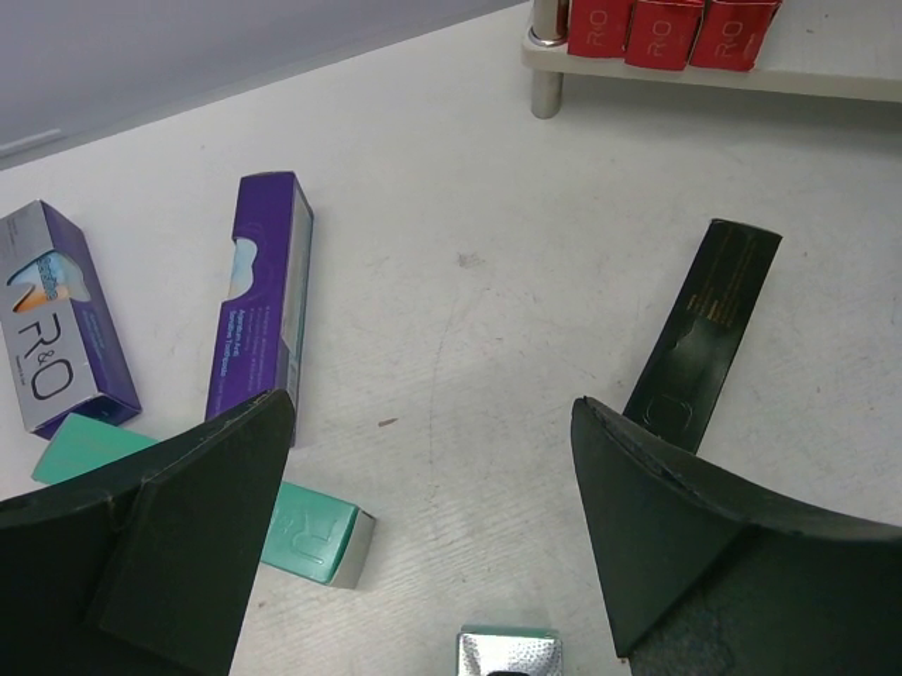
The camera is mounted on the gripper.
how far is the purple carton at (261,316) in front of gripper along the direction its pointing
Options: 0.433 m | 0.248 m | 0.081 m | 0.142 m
0.142 m
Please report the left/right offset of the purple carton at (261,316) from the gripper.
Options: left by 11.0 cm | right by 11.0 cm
left by 11.0 cm
